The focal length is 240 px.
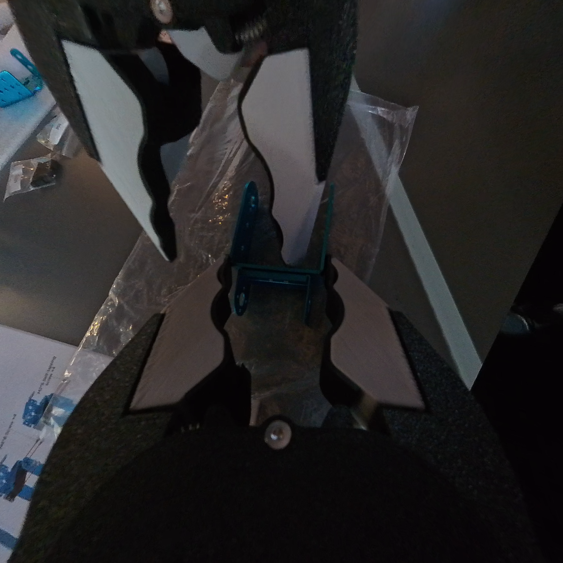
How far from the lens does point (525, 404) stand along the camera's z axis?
0.118 m

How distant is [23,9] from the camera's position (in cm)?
7.3

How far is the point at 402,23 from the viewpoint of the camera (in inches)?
7.98

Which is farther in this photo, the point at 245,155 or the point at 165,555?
the point at 245,155

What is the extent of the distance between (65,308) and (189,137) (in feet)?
0.561

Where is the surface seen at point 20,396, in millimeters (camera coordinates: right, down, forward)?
(-186, 82, 169)

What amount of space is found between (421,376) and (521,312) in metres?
0.110

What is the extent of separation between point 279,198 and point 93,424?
95 millimetres

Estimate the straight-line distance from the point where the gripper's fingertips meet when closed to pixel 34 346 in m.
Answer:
0.199

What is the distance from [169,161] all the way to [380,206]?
0.178 meters

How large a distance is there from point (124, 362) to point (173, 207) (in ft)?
0.503

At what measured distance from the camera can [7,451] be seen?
159 mm

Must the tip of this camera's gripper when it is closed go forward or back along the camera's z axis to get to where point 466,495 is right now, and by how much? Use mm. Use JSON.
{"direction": "back", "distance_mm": 107}

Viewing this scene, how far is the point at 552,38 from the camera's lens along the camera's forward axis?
172 mm

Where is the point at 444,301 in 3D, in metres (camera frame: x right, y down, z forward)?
(0.095, 0.012, 0.138)

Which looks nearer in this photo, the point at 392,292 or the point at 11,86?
the point at 392,292

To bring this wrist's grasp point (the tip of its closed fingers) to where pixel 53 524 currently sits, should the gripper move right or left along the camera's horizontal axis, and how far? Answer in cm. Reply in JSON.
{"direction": "left", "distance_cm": 4.1}

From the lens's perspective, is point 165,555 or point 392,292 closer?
point 165,555

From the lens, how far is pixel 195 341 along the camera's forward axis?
3.10 inches

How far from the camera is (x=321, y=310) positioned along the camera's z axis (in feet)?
0.487

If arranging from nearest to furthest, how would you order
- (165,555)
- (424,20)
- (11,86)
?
(165,555)
(424,20)
(11,86)

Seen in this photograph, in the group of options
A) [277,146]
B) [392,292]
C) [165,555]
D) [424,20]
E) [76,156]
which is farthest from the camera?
[76,156]

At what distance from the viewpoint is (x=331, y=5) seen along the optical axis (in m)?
0.062

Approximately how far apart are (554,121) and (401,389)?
21.8cm

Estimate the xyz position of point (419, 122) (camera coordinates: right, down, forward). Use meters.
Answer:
(0.101, -0.117, 0.173)

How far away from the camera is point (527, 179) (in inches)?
5.82

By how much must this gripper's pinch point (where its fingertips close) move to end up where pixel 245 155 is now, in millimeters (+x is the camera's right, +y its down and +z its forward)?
(-30, -89, 41)
